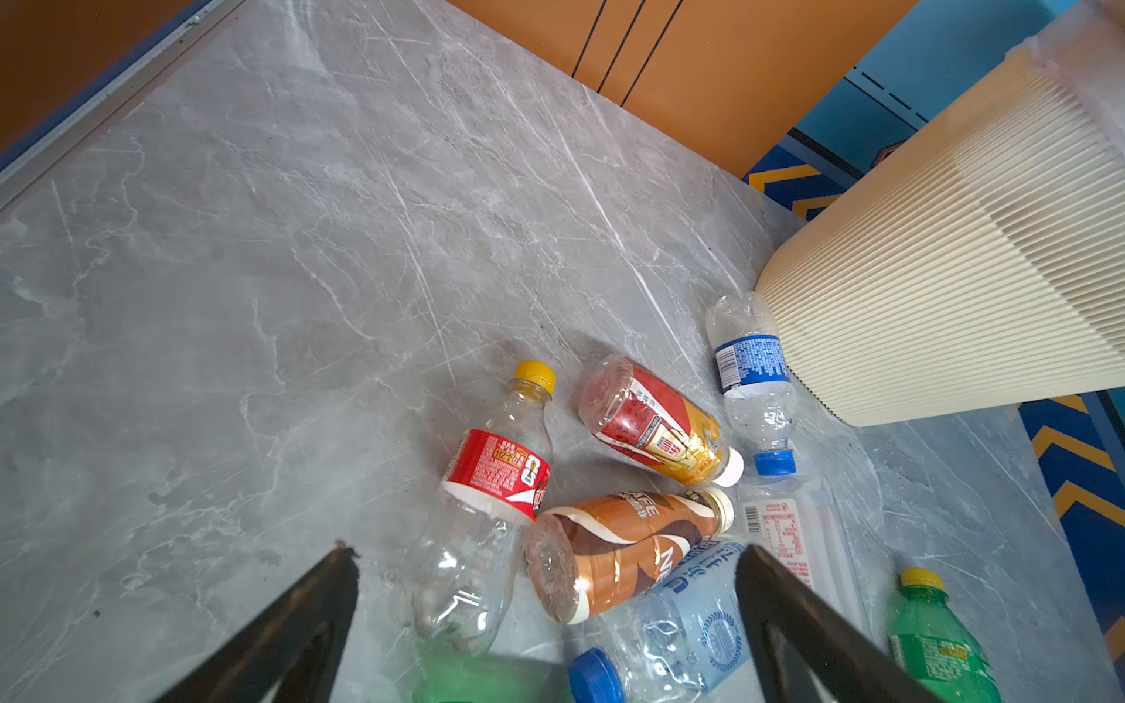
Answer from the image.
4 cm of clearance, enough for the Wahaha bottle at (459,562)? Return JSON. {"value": false}
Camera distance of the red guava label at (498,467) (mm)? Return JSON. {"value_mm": 223}
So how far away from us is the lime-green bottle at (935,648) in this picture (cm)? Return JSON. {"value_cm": 32.7}
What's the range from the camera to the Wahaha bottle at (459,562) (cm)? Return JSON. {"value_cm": 20.0}
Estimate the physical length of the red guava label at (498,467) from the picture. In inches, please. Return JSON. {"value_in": 2.1}
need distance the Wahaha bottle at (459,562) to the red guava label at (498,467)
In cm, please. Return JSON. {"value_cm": 4.8}
